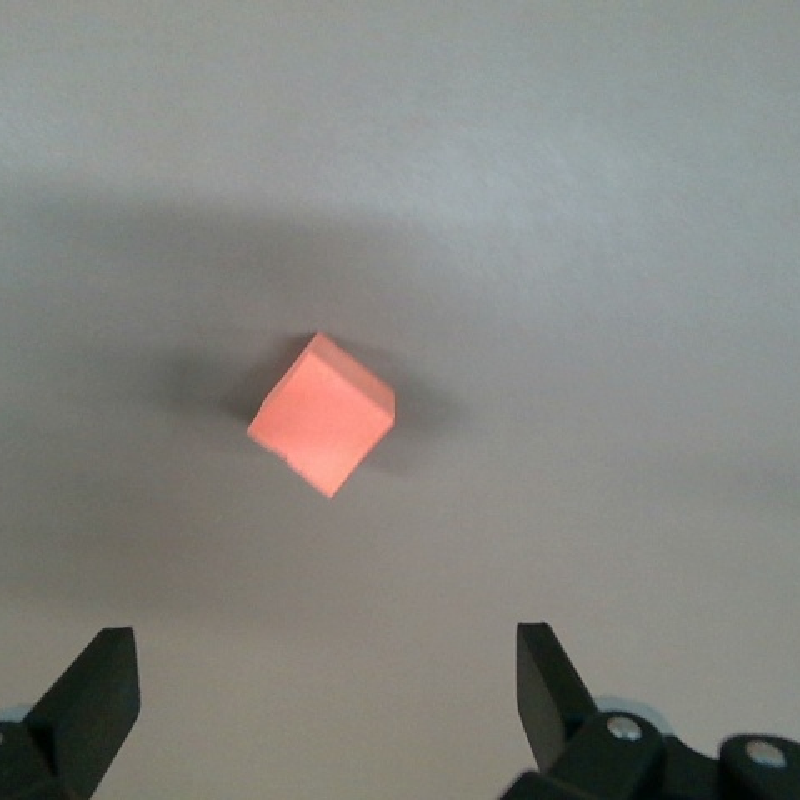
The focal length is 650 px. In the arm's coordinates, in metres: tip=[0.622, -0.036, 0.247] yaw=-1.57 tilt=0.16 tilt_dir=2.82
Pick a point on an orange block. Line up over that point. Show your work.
Orange block: pixel (327, 412)
Spot straight below the gripper: (365, 414)
Offset right in the image ≈ -0.022 m
Offset up in the image ≈ 0.001 m
Image right, in the arm's axes = (cos(yaw), sin(yaw)) = (cos(-1.57), sin(-1.57)) = (0.001, -1.000)
Image up, in the arm's axes = (-sin(yaw), cos(yaw)) = (1.000, 0.001)
Move = offset right · image right + offset up · image up = -0.022 · (0.001, -1.000) + 0.001 · (1.000, 0.001) = (0.001, 0.022) m
Goal = tip + move = (0.622, -0.036) + (0.001, 0.022) = (0.623, -0.014) m
Length of the move = √(0.001² + 0.022²) = 0.022 m
Already lined up (within 0.02 m)? 0.022 ≥ 0.02, so no
